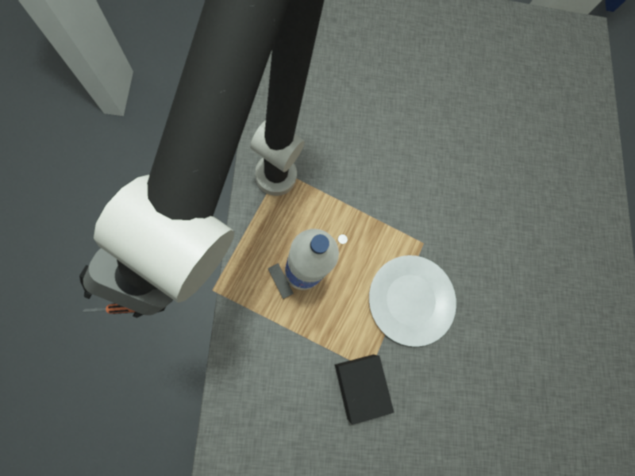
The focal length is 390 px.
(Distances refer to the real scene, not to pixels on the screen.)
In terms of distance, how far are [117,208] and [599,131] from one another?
1.30 m

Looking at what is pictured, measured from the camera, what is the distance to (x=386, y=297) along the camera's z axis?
0.93m

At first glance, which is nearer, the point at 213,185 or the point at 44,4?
the point at 213,185

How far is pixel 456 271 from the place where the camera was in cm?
97.6

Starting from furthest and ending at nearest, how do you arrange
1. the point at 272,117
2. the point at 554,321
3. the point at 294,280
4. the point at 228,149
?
the point at 554,321
the point at 294,280
the point at 272,117
the point at 228,149

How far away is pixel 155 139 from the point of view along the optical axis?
1.85 m

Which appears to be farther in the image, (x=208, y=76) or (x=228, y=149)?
(x=228, y=149)

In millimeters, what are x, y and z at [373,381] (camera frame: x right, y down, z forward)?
(119, 306, 836)

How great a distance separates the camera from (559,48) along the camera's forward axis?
117.6 centimetres

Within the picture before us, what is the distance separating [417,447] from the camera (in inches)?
34.28

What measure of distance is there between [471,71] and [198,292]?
4.392 ft

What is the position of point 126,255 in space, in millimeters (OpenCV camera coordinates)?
(-150, 14, 308)

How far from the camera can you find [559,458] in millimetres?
903

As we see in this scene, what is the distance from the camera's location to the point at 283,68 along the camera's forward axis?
558mm

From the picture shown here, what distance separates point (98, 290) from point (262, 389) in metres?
0.52

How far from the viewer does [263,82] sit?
1.03 m

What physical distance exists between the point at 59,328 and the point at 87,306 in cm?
13.3
